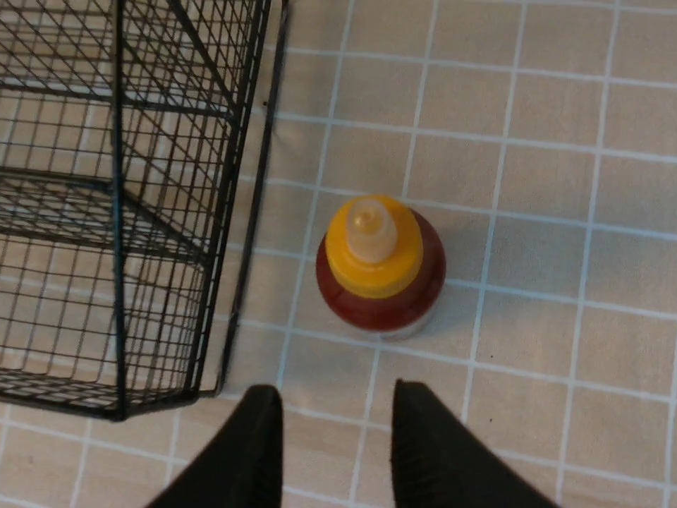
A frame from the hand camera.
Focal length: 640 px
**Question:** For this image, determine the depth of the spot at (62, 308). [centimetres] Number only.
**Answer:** 36.8

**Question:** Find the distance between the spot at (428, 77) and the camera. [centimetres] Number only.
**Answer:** 37.5

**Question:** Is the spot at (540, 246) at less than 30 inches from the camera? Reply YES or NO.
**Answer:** YES

